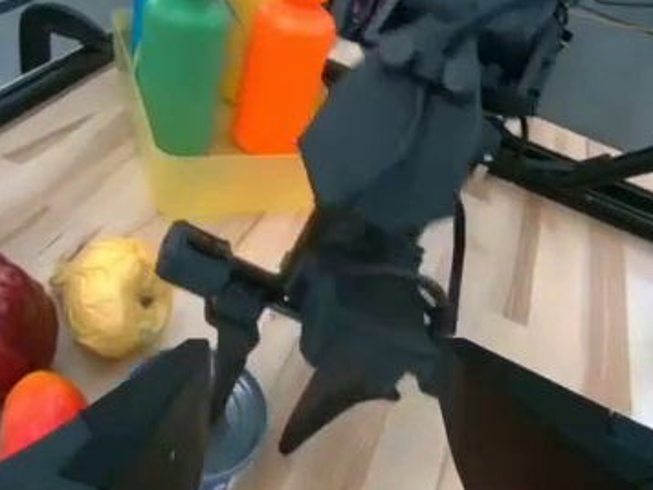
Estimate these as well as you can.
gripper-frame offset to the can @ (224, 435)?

4.4 cm to the left, then 16.1 cm down, then 19.8 cm forward

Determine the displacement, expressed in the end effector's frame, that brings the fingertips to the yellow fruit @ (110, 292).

11.2 cm to the left, then 8.3 cm down, then 22.9 cm forward

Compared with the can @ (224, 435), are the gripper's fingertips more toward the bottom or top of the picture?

Top

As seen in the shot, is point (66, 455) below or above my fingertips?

Below

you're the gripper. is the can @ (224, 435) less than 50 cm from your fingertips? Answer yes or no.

Yes

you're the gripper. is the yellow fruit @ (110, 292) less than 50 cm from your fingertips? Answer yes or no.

Yes

